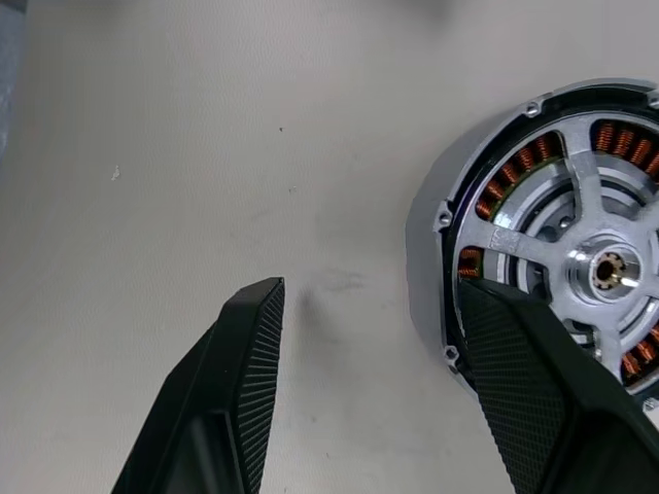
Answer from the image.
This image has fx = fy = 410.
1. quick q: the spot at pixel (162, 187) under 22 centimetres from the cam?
Yes
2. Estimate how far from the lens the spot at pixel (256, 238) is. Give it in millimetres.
125 millimetres
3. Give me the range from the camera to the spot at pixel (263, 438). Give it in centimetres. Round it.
7 centimetres
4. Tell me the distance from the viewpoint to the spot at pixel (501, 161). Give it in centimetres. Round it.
10 centimetres
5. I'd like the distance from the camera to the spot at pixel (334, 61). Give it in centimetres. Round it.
12 centimetres
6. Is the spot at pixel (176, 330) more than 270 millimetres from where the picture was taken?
No
